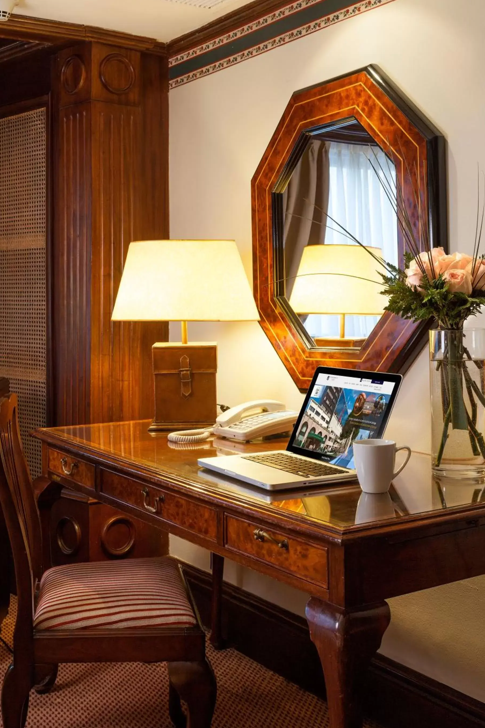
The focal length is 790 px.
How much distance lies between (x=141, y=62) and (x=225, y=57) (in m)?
0.45

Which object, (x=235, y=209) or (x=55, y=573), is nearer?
(x=55, y=573)

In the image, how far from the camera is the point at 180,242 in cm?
264

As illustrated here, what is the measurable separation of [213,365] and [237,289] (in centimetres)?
28

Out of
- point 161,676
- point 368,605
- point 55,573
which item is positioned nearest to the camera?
point 368,605

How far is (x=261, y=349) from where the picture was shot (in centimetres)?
292

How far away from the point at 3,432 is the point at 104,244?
55.2 inches

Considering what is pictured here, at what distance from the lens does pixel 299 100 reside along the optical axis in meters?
2.65

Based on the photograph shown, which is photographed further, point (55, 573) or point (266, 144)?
point (266, 144)

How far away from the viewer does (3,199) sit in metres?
3.65

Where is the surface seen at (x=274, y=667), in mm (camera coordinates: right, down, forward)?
(114, 1074, 2815)

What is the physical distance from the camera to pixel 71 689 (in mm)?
2656

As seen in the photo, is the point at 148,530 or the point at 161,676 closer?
the point at 161,676

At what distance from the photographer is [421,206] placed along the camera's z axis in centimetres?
225

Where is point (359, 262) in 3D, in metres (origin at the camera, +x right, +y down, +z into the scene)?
(0.36, -0.31, 2.43)

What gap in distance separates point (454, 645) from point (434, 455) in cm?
65

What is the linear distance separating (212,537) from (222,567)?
1118 millimetres

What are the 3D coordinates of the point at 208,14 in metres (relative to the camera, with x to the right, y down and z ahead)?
(-0.13, -1.31, 2.98)

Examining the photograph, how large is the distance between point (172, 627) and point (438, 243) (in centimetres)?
125

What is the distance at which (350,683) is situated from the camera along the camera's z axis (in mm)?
1500

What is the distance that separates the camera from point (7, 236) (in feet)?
11.9

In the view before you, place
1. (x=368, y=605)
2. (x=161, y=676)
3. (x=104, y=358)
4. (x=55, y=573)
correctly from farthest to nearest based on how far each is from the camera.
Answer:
(x=104, y=358), (x=161, y=676), (x=55, y=573), (x=368, y=605)

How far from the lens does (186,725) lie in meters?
2.33
